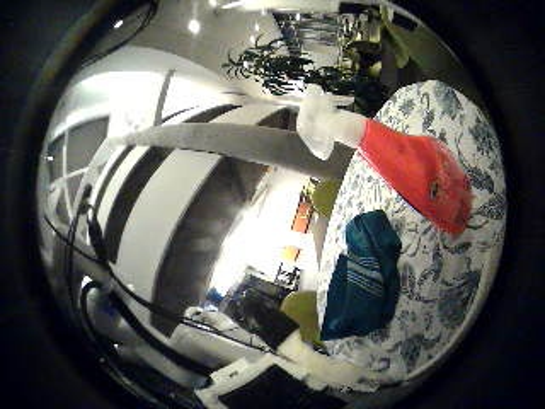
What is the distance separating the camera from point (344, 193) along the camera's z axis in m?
0.697

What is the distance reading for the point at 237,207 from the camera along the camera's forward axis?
3.120m

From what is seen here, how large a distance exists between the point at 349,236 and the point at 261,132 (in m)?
1.930

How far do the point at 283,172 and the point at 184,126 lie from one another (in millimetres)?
4886

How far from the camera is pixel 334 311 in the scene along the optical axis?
23.2cm

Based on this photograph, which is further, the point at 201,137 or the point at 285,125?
the point at 285,125

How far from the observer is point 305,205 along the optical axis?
581.0cm

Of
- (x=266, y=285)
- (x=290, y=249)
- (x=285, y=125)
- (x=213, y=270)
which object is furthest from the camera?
(x=290, y=249)

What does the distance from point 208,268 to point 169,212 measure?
1.747 meters

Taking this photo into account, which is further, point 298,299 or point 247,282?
point 247,282

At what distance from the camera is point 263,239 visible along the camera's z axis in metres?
5.385

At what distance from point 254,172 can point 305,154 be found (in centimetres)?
174.8

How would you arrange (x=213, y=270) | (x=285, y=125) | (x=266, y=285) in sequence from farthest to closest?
1. (x=285, y=125)
2. (x=266, y=285)
3. (x=213, y=270)

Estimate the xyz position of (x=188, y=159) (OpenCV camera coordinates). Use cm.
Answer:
(-156.2, -78.7, 209.9)

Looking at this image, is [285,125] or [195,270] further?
[285,125]

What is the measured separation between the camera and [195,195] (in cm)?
176.3

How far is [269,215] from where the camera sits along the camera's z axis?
19.449 ft

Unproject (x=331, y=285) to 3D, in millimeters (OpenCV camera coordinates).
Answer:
(153, 216, 280)

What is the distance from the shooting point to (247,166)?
110.88 inches

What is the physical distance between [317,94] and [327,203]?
1491 millimetres

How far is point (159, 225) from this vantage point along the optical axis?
60.26 inches

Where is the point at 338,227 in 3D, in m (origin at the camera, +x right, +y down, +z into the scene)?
(0.360, 0.142, 0.655)

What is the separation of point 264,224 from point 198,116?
16.067 ft
